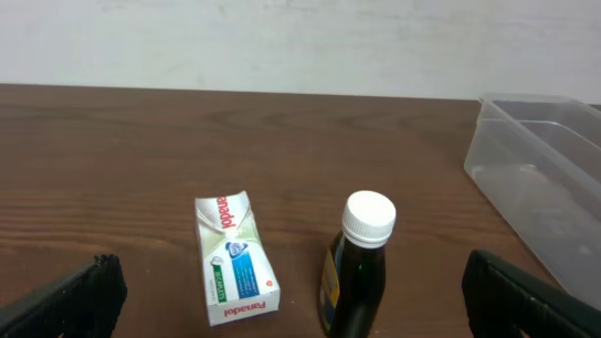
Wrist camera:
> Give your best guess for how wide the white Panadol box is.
Approximately 4.6 cm.
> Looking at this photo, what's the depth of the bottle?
Approximately 22.0 cm.
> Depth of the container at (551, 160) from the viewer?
Approximately 30.8 cm.
